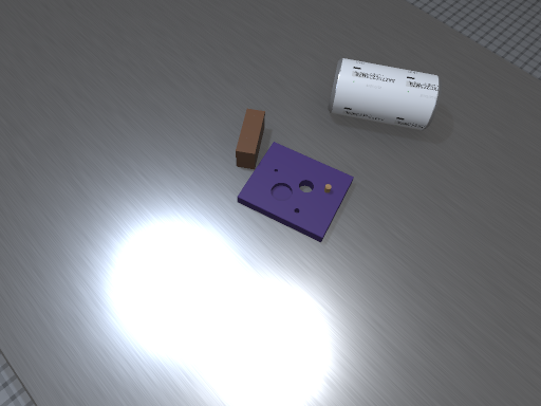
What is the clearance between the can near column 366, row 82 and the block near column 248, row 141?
~78 mm.
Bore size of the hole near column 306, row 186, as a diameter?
~16 mm.
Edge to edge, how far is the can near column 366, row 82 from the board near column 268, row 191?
~69 mm.
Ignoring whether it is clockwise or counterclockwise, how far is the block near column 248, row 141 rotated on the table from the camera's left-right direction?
~80°.
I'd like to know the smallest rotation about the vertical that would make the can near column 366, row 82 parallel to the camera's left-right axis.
~13°.
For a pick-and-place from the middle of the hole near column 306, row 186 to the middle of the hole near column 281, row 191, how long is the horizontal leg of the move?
~29 mm.
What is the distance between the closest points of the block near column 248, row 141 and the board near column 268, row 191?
~4 mm.
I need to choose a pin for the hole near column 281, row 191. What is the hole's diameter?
~24 mm.
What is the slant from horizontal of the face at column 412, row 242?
~0°.
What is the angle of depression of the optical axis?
~60°.
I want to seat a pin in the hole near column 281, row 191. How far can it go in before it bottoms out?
~6 mm.
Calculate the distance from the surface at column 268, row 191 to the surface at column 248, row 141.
~63 mm.
